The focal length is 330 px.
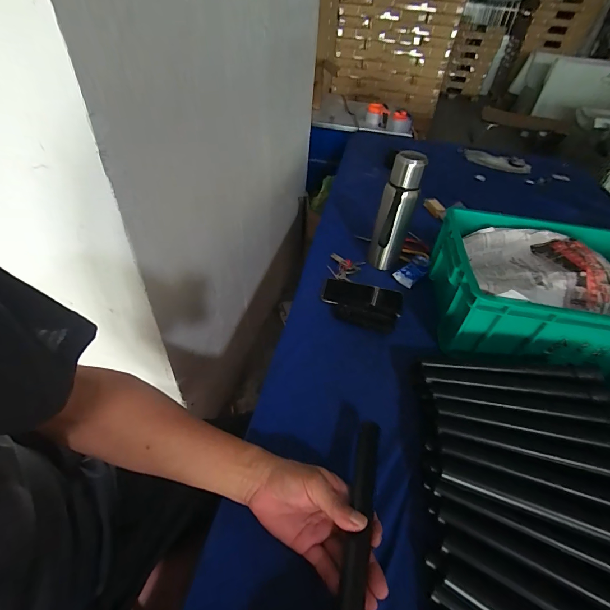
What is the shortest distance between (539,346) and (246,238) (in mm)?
858

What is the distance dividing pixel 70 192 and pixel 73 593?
1.707ft

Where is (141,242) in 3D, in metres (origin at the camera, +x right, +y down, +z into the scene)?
(-0.298, -0.114, 0.593)

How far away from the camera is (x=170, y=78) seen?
56.6 centimetres

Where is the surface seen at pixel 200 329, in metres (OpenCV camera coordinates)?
(-0.280, 0.065, 0.875)

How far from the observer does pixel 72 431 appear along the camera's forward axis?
333 millimetres

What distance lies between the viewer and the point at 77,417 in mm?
330

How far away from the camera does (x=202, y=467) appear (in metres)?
0.360

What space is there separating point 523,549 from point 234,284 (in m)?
0.918

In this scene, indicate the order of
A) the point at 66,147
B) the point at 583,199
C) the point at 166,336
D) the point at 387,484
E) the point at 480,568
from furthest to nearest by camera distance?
the point at 583,199 > the point at 166,336 > the point at 66,147 > the point at 387,484 > the point at 480,568

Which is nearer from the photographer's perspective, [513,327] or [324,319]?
[513,327]

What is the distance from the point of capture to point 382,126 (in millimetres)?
1591

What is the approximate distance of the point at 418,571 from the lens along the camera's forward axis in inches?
13.69

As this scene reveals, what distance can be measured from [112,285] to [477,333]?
0.670 metres

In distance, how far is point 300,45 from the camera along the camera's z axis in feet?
3.805

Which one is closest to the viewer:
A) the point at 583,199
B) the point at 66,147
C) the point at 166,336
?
the point at 66,147

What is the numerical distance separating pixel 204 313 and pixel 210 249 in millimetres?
172

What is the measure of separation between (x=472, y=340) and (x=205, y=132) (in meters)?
0.692

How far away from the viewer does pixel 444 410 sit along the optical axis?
431mm

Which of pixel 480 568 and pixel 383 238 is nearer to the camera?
pixel 480 568

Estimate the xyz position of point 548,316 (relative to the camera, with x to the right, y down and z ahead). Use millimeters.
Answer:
(355, 17, 476)

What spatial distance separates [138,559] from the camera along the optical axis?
0.405 m

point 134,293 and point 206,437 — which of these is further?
point 134,293
